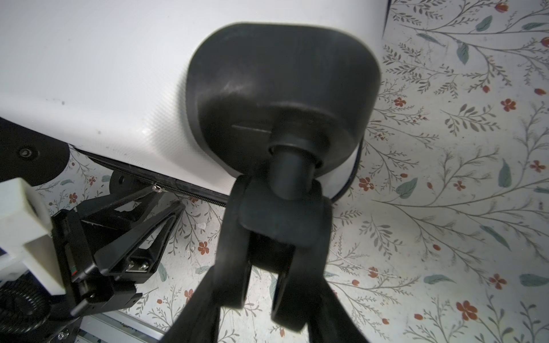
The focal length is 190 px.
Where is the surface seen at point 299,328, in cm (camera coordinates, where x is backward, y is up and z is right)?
(-6.3, -5.0, 1.1)

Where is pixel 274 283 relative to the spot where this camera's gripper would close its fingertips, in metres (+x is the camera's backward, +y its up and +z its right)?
(-0.165, -0.096, 0.015)

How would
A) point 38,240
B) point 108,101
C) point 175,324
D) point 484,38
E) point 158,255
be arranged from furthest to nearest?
point 484,38
point 158,255
point 38,240
point 108,101
point 175,324

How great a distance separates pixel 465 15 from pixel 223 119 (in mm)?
440

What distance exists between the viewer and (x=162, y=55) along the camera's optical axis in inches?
3.10

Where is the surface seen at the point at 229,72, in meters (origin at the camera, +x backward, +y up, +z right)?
(-0.063, 0.029, -0.012)

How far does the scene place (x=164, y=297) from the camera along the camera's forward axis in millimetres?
285

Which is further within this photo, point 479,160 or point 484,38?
point 484,38

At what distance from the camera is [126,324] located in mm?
287

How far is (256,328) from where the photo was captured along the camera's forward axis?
0.822 feet

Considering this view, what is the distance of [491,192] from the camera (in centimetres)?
23.6

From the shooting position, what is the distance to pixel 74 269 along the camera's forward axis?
0.161 m

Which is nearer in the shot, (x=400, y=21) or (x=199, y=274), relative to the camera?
(x=199, y=274)

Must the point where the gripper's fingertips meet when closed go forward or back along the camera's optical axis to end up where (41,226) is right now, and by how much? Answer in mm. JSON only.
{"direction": "forward", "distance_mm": 30}

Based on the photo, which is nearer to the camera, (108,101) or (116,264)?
(108,101)

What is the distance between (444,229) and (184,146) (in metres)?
0.310

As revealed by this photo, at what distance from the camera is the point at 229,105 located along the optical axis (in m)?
0.065

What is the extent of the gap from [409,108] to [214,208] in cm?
32.2

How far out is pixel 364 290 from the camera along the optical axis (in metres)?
0.239

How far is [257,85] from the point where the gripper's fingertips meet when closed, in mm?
82

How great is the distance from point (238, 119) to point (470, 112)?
353mm

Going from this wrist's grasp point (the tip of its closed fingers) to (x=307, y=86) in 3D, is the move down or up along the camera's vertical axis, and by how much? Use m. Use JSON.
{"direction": "up", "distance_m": 0.072}

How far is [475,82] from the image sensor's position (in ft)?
0.882

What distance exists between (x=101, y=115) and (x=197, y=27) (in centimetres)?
5.5

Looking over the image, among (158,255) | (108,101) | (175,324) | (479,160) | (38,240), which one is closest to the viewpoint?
(175,324)

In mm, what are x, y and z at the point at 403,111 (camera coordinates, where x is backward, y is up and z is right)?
(-279, 76, 201)

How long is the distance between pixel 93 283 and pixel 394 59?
0.449 meters
